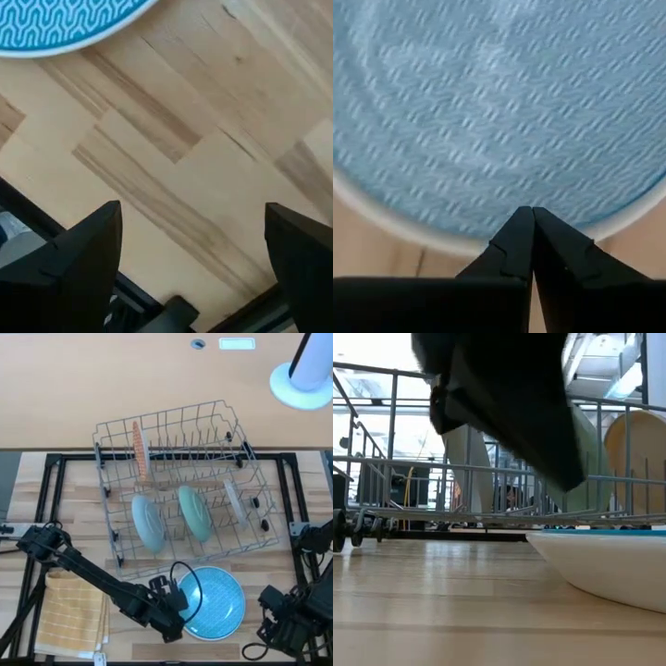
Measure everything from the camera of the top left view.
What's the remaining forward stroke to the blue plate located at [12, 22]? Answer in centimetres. Roughly 7.9cm
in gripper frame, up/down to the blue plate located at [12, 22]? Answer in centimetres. Up by 7.0cm
